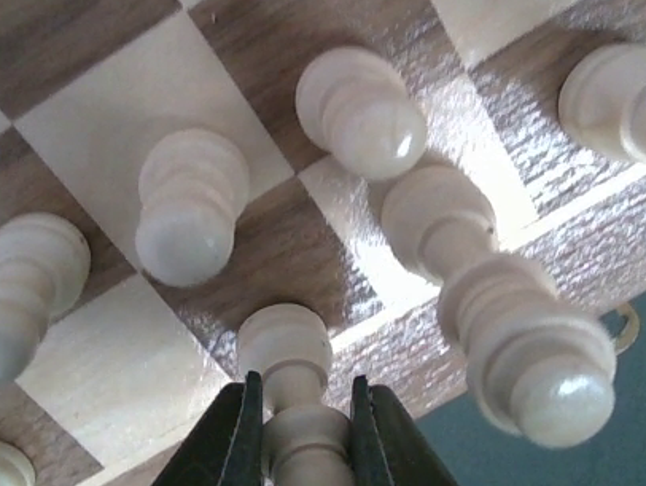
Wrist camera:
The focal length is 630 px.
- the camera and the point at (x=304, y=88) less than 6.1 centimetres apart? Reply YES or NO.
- NO
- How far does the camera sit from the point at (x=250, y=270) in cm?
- about 10.4 centimetres
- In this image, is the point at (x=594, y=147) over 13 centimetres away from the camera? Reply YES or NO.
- NO
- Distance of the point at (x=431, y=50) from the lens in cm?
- about 9.2 centimetres
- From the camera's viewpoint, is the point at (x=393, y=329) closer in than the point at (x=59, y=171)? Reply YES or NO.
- NO
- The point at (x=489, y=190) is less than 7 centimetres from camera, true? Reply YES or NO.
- NO
